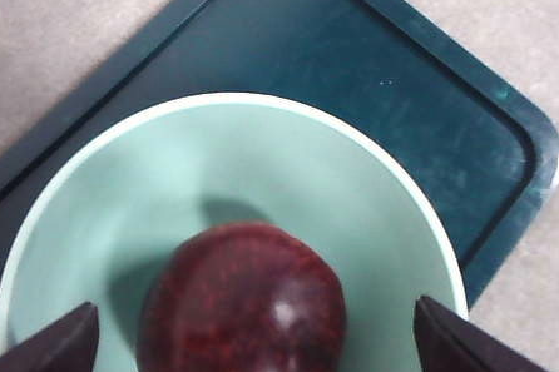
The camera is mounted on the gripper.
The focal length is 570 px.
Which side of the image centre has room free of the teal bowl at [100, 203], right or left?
Right
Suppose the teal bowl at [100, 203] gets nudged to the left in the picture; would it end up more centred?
No
